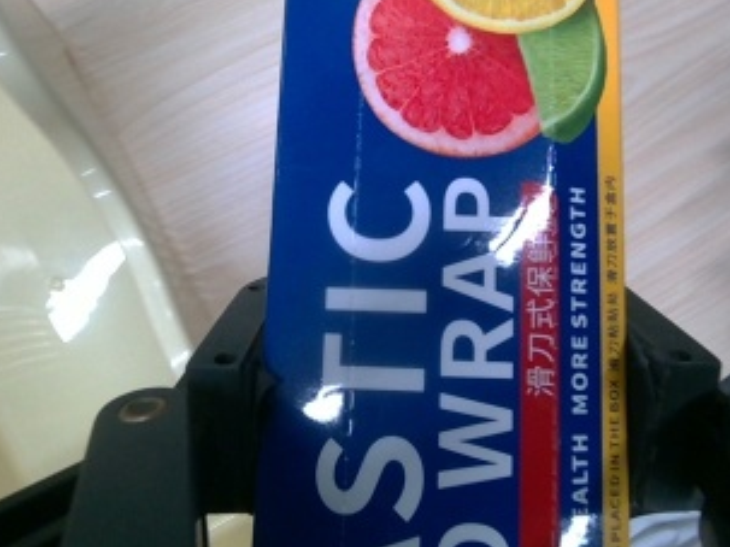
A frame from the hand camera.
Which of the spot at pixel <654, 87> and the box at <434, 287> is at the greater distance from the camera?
The farther one is the spot at pixel <654, 87>.

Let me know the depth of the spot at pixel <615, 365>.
Around 7.7 centimeters.

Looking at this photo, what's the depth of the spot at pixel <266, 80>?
It's roughly 33.6 centimeters from the lens.

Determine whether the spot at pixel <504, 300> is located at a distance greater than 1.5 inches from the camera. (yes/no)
Yes.

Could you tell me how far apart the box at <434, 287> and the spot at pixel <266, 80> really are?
The distance is about 29.7 centimeters.

